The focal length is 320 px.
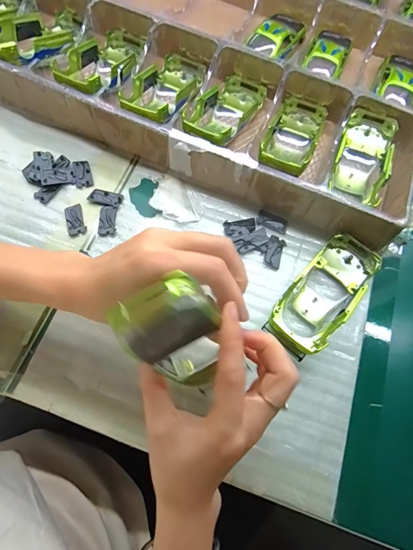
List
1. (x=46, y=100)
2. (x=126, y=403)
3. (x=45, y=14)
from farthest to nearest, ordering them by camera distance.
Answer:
(x=45, y=14)
(x=46, y=100)
(x=126, y=403)

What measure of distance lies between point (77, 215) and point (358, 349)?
305mm

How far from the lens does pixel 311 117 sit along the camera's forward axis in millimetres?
378

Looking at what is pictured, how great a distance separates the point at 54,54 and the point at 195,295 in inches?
15.14

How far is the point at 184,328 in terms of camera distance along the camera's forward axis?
0.167 m

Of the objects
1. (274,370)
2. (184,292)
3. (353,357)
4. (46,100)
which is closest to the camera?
(184,292)

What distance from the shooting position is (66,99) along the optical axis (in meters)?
0.318

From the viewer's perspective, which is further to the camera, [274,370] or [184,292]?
[274,370]

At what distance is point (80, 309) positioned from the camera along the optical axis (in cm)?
20.6

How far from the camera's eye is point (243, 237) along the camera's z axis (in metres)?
0.320

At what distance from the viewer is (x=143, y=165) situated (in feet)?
1.160

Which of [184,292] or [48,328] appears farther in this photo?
[48,328]

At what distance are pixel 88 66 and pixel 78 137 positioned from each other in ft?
0.307

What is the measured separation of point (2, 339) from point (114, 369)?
104mm

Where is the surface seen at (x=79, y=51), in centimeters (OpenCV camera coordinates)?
(-14.2, -25.1, 35.4)

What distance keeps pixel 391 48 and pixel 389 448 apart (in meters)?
0.488

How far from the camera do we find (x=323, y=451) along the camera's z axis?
262 mm

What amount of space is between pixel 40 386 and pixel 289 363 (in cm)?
20.8

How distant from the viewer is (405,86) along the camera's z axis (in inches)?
14.65

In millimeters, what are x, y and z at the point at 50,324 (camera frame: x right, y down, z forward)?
(-140, 45, 284)

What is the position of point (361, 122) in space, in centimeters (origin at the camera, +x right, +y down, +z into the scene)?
(17.9, -17.6, 36.3)

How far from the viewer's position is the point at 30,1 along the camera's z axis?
1.299 feet
